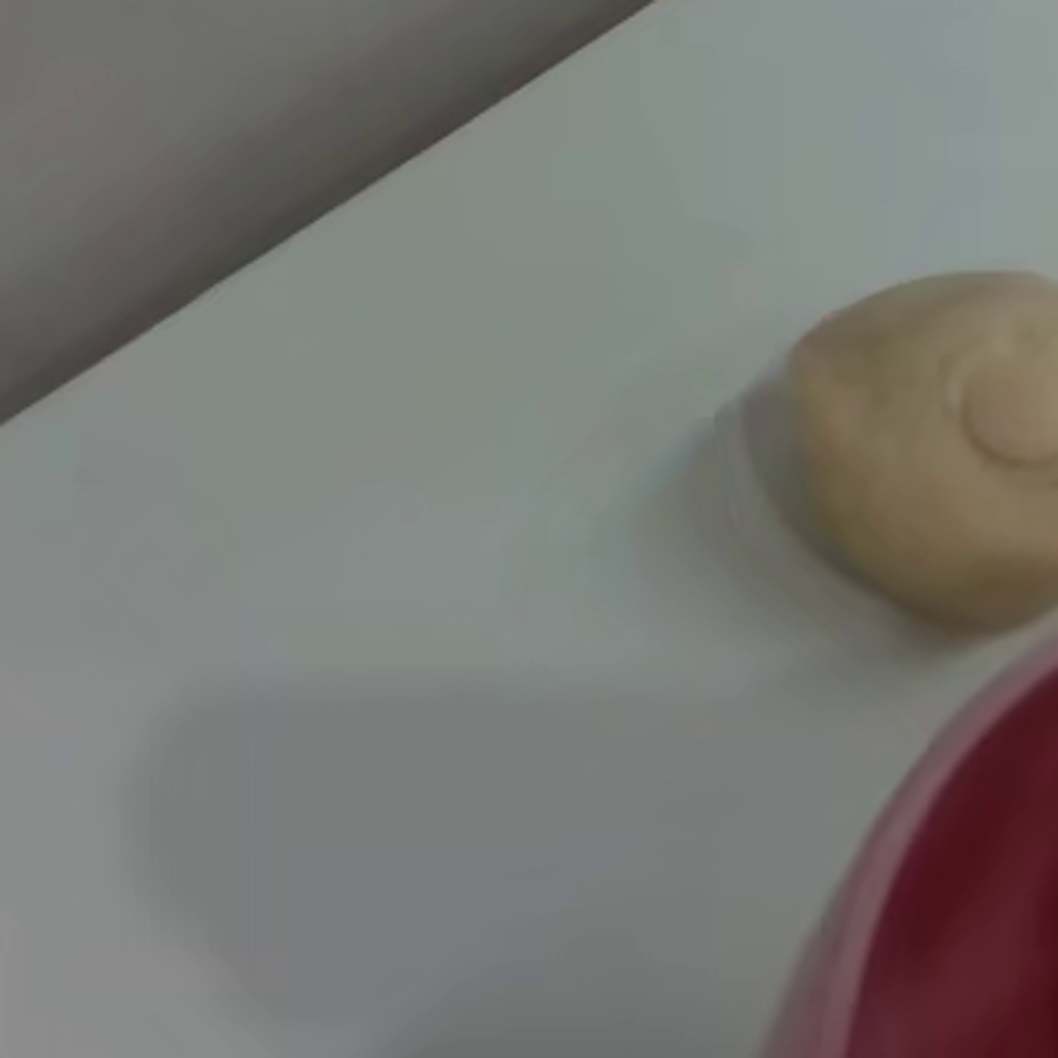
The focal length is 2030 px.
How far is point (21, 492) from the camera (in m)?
0.38
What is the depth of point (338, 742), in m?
0.34
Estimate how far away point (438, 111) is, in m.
0.45
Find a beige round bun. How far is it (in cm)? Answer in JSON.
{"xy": [979, 455], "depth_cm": 31.9}
